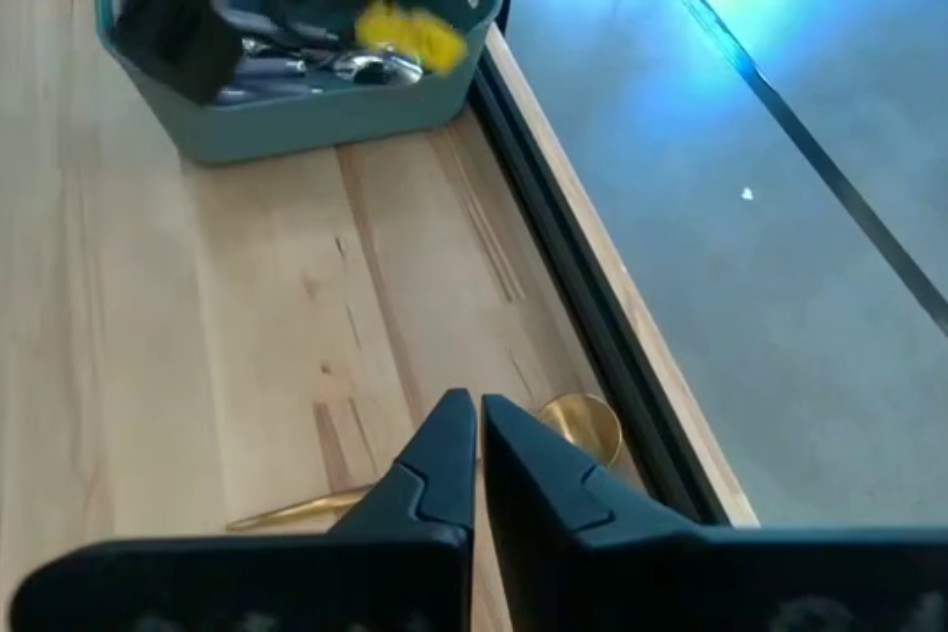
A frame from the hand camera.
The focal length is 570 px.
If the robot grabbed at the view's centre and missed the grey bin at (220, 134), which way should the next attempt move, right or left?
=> Left.
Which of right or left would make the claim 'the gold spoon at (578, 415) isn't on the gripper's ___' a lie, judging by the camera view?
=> Right.
